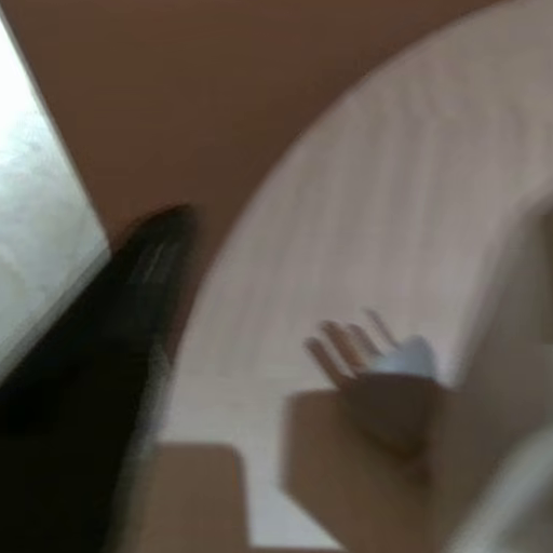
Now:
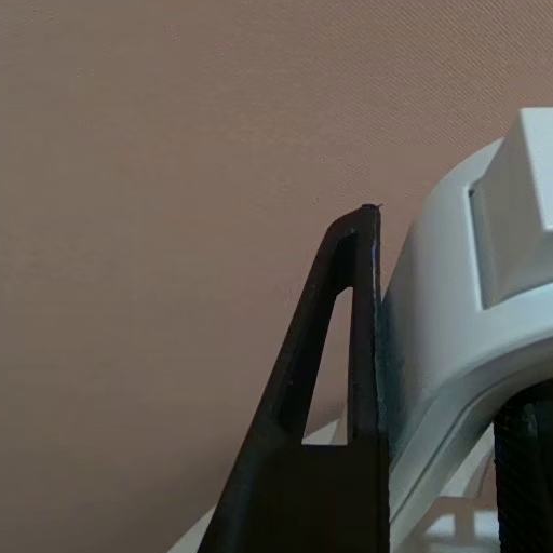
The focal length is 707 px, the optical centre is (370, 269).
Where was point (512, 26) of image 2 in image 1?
out of view
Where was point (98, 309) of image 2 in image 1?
out of view
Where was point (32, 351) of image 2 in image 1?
out of view
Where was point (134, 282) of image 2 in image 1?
out of view
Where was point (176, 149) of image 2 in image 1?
out of view
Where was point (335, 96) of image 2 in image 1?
out of view
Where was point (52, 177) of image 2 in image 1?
out of view
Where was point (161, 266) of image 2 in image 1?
out of view
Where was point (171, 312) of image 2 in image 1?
out of view
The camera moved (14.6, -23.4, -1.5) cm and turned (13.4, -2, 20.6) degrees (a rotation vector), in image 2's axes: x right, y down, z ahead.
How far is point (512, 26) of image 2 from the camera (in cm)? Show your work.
In image 1: out of view, so can't triangulate
Estimated depth: about 29.8 cm
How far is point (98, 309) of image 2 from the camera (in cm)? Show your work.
In image 1: out of view, so can't triangulate
Estimated depth: about 32.8 cm
